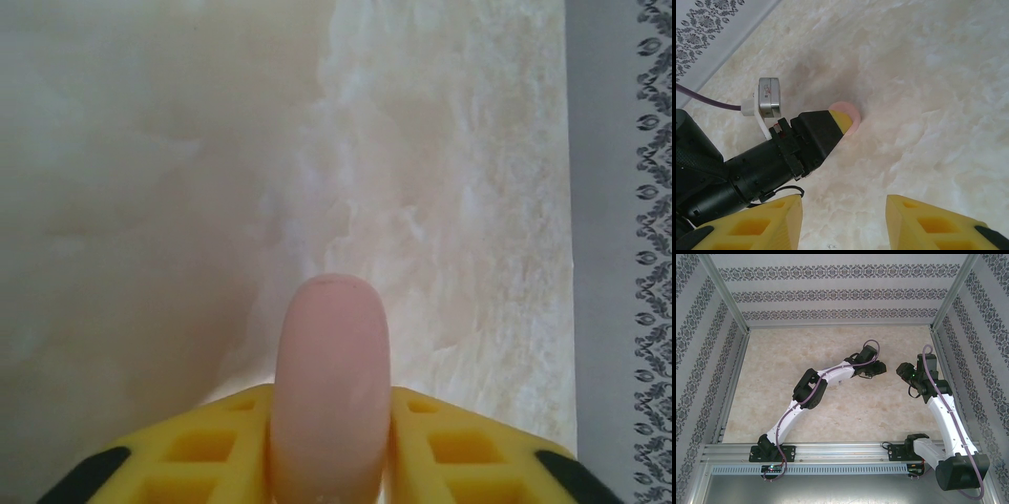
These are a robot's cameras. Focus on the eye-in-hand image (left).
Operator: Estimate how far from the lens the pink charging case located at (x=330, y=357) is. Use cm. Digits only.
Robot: 6.9
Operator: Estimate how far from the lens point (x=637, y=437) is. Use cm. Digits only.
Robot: 41.5
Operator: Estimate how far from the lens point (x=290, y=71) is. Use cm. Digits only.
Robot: 11.5
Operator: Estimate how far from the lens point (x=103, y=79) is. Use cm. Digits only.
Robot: 8.0
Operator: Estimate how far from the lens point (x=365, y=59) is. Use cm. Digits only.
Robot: 13.9
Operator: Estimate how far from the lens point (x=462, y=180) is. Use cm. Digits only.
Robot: 19.4
